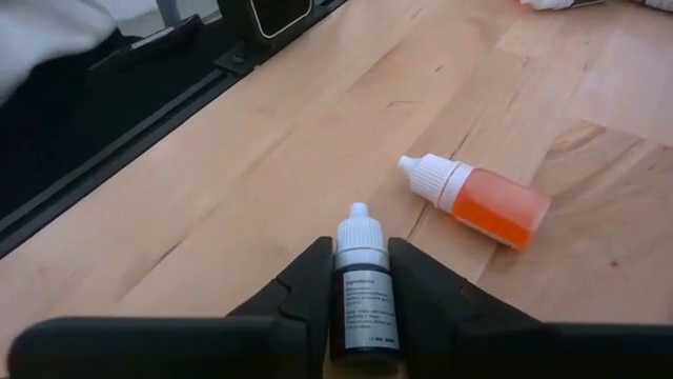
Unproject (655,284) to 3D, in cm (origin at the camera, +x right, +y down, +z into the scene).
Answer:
(9.3, 2.7, 9.8)

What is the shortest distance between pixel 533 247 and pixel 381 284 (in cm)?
5.5

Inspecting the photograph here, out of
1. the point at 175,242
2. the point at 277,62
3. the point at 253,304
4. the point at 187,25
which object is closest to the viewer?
the point at 253,304

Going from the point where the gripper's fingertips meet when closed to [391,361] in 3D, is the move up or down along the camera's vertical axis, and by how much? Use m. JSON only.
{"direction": "down", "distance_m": 0.023}

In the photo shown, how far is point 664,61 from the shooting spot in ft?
0.504

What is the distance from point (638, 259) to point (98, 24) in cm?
30.2

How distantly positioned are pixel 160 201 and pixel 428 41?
0.511 ft

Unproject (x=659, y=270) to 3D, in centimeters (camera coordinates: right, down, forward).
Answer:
(9.6, 2.3, 10.0)

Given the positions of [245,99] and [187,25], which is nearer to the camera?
[245,99]

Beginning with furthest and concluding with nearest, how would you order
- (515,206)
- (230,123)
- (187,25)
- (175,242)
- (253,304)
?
(187,25) → (230,123) → (175,242) → (515,206) → (253,304)

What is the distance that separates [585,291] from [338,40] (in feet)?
0.548

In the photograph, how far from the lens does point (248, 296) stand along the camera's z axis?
4.30 inches

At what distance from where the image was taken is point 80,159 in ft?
0.508

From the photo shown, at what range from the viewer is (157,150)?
6.14 inches

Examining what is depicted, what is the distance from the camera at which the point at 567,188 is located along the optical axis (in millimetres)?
120

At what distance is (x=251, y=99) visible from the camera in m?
0.171

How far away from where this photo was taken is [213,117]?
16.6cm

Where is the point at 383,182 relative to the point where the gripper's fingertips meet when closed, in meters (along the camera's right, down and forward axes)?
(0.008, -0.022, 0.022)

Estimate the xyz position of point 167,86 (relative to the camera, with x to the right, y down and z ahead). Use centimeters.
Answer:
(-9.0, -5.7, 18.4)

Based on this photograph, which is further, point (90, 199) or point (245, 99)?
point (245, 99)

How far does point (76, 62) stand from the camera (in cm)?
21.3

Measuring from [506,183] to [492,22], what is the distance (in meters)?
0.129

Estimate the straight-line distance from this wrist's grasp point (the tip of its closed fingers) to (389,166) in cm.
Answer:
4.0

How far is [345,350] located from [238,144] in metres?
0.103

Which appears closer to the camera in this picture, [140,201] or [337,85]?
[140,201]

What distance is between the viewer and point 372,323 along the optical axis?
83 millimetres

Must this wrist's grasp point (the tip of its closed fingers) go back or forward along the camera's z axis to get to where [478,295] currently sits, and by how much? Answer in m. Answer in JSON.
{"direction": "back", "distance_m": 0.041}
